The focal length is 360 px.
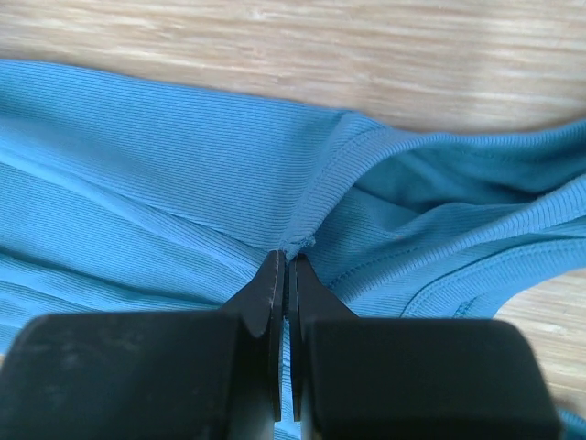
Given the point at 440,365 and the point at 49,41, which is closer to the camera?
the point at 440,365

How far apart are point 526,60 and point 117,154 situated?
0.671ft

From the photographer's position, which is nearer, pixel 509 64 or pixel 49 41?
pixel 509 64

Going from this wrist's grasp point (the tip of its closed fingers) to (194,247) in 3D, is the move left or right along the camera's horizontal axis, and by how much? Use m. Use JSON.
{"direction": "left", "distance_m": 0.051}

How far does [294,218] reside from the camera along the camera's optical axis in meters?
0.165

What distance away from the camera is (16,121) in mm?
198

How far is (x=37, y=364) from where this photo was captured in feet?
0.105

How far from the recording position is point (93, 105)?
19.2 centimetres

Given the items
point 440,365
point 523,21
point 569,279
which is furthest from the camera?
point 569,279

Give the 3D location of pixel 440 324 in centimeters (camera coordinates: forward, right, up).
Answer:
(3.5, 1.4, -1.0)

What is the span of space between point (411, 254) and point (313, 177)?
0.057m

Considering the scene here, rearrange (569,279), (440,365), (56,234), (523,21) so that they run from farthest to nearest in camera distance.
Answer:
1. (56,234)
2. (569,279)
3. (523,21)
4. (440,365)

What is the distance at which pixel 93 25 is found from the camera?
18.7 centimetres

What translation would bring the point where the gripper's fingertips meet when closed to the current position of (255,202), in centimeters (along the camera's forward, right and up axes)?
(3.5, -1.7, 2.7)

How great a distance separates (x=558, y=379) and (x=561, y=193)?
0.368ft

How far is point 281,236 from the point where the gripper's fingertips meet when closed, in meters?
0.026

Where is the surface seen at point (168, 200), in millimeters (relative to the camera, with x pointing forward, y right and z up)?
(189, -66, 10)

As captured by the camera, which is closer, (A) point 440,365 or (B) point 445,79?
(A) point 440,365

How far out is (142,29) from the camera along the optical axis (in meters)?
0.183

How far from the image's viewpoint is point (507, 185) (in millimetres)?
164

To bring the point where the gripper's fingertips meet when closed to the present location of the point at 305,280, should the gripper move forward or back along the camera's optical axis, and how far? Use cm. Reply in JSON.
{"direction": "back", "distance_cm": 4.0}

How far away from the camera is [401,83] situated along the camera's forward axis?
0.550ft

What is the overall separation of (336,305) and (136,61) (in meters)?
0.171

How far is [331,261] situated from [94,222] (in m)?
0.144

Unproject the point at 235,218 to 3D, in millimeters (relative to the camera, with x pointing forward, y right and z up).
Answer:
(186, -30, 0)

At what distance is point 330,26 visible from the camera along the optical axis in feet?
0.546

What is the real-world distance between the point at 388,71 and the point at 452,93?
31 mm
